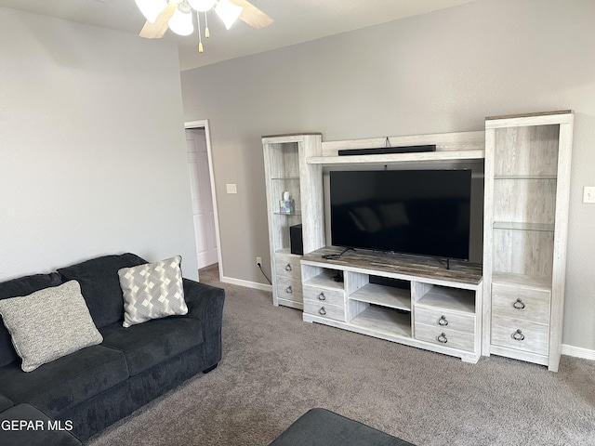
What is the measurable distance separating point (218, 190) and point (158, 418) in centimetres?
294

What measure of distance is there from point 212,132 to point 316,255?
80.5 inches

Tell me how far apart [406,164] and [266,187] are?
1.40 meters

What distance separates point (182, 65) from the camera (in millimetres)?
4816

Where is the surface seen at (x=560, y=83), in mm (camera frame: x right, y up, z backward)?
(1772, 944, -2895)

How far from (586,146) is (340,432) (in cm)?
247

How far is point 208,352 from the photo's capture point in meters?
3.08

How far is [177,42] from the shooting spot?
386cm

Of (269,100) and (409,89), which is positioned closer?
(409,89)

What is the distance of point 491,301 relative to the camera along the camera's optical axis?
9.95ft

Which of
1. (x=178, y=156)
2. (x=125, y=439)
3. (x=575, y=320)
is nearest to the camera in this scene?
(x=125, y=439)

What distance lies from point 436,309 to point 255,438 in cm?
159

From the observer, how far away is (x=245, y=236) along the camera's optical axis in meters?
4.98

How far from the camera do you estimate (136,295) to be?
3039 millimetres

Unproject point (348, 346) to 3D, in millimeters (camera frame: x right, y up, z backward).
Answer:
(406, -988, -3441)

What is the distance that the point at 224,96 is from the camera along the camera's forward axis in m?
4.74

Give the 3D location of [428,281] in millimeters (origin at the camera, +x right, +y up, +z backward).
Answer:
(966, -430, -3172)

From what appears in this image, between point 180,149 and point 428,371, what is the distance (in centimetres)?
282

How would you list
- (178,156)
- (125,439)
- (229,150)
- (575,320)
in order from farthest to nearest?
1. (229,150)
2. (178,156)
3. (575,320)
4. (125,439)

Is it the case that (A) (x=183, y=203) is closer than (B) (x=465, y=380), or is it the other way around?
(B) (x=465, y=380)

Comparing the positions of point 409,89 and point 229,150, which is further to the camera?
point 229,150

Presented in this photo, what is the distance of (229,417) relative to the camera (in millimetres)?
2613

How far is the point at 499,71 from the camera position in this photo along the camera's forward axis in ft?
10.2
